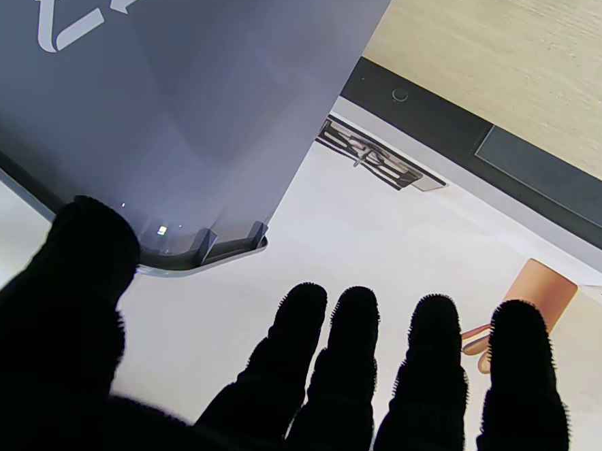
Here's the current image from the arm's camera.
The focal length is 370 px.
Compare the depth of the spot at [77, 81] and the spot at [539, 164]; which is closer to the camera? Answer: the spot at [77, 81]
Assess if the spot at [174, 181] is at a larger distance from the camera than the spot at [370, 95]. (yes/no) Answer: no
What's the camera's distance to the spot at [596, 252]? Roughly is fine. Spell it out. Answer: forty-eight centimetres
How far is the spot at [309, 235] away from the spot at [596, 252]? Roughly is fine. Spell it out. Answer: thirty-seven centimetres
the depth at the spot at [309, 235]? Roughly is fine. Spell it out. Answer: fifty-six centimetres
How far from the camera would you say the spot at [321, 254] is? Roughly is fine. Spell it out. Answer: fifty-six centimetres
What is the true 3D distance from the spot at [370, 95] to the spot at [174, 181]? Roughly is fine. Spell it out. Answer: forty-four centimetres
